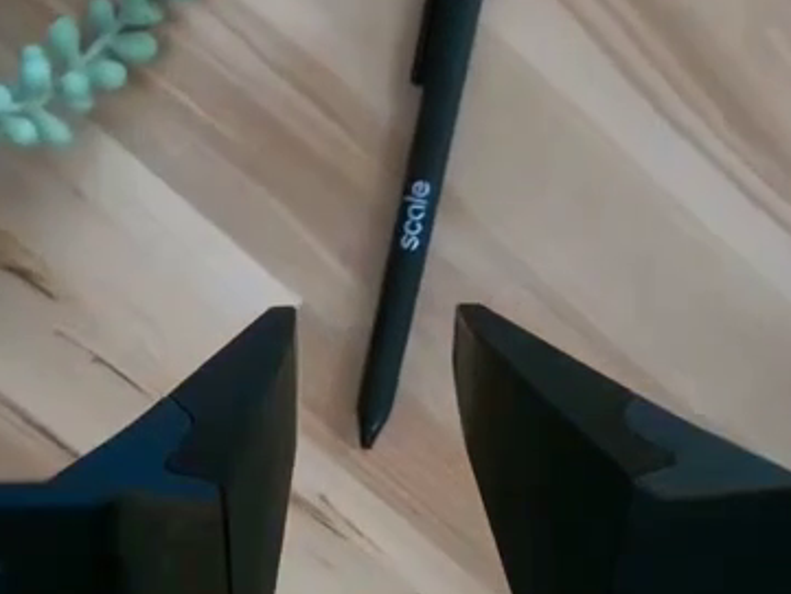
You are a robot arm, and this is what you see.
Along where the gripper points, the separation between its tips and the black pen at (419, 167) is 8 cm.
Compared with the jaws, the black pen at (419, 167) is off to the right.
